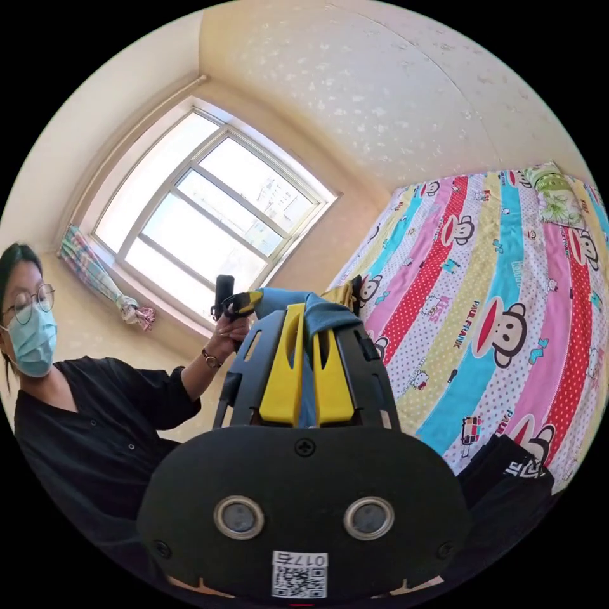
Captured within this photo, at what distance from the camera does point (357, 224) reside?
5.591 feet

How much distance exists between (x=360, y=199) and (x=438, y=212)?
3.515 ft

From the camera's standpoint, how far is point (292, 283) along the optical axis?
1.677 m

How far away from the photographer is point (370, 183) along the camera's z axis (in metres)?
1.461

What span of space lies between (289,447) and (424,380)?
0.633 metres

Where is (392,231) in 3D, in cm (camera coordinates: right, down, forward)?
(62.3, -54.3, 106.0)

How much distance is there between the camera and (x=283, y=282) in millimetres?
1658

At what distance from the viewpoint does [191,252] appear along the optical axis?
1557mm

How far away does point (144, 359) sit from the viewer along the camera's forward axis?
1.247 meters

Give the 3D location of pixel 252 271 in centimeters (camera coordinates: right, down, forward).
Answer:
(-51.5, -40.9, 178.7)

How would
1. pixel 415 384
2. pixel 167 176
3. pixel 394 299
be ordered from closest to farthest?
pixel 415 384
pixel 394 299
pixel 167 176

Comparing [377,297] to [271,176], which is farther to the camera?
[271,176]

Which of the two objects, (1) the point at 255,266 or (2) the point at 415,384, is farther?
(1) the point at 255,266

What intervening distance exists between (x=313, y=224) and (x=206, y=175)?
1268 millimetres

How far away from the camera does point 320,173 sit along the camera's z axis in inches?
58.63

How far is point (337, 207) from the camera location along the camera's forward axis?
1618 millimetres

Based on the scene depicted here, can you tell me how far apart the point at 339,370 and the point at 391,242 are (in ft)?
3.889

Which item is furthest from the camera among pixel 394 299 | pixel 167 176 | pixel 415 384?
pixel 167 176

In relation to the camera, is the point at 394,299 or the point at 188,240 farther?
the point at 188,240

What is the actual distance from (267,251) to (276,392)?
1.874 metres

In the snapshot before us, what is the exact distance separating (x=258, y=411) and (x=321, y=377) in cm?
3.0

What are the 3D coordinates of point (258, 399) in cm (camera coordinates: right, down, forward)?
(-1.7, 3.5, 6.4)

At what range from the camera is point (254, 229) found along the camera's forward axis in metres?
1.693
